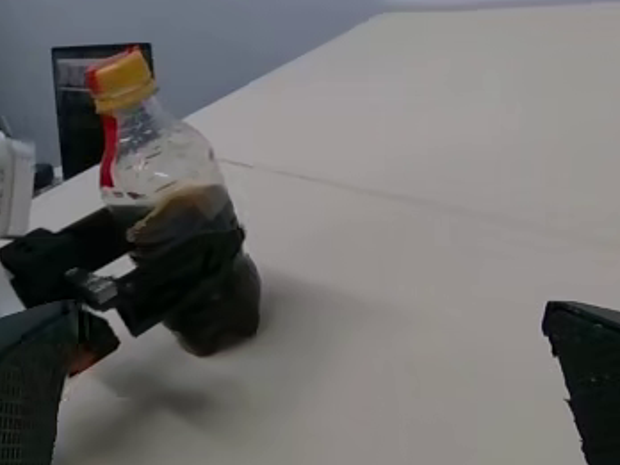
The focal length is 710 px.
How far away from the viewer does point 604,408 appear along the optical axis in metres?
0.091

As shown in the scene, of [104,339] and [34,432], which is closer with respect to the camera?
[34,432]

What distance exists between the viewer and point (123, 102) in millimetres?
319

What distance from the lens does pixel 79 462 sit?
0.319 metres

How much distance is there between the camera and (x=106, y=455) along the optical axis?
1.047 feet

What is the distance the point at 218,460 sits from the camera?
0.982 feet

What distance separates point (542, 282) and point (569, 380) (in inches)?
10.28

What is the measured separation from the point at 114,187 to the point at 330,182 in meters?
0.224

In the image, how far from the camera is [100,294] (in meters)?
0.294

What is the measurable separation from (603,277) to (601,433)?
0.887 ft

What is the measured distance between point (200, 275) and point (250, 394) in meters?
0.062

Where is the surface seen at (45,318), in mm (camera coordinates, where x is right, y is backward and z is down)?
(-35, -89, 11)

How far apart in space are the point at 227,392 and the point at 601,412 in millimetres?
263

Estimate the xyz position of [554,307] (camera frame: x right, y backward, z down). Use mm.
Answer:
(35, -104, 11)

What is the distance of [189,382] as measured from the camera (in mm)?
350

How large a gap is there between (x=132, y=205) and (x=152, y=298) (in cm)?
4.5

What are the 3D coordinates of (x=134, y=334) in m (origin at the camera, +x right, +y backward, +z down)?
(-0.082, -0.318, 0.047)

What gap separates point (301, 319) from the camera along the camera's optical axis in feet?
1.232

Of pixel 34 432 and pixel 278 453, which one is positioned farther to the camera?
pixel 278 453

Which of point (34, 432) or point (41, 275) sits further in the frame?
point (41, 275)

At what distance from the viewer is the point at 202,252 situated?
33.2cm
